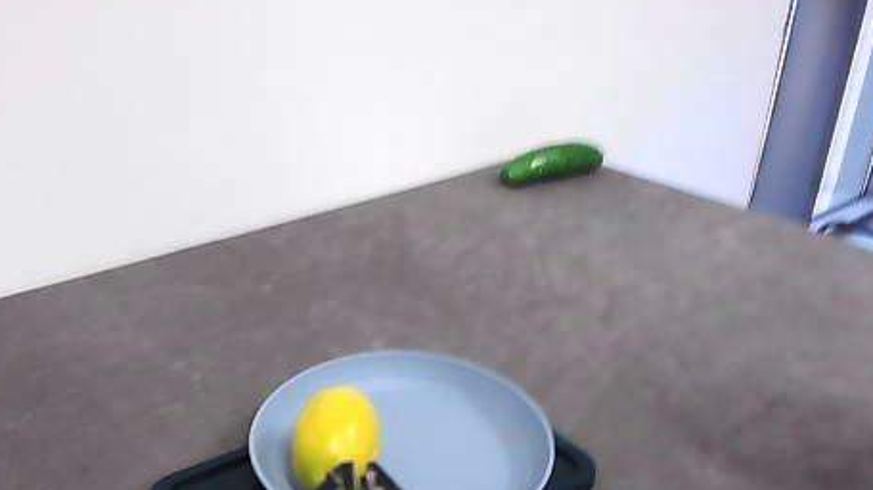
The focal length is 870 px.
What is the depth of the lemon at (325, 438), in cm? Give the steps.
Physical size ~ 5.4 cm
Edge pixels: (291, 438), (378, 438)
Size in the image = 378 - 291 = 87 px
Distance = focal length * physical size / size in the image = 870 * 5.4 / 87 = 54.0 cm
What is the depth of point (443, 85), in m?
1.004
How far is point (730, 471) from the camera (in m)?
0.595
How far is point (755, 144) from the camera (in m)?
1.482
